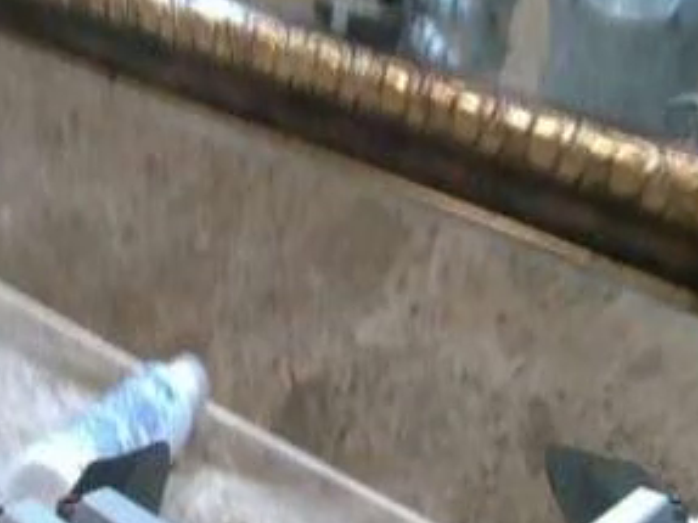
The surface at [473, 290]: less than 97cm from camera?

yes

Which is at a greater distance from the camera, the surface at [470, 188] or the surface at [54, 246]? Use a full sentence.

Given the surface at [470, 188] and the surface at [54, 246], the farther one from the lens is the surface at [54, 246].

Need depth of the surface at [256, 96] from the camera. [centimeters] Use a full sentence.

The surface at [256, 96] has a depth from the camera of 44.6cm.

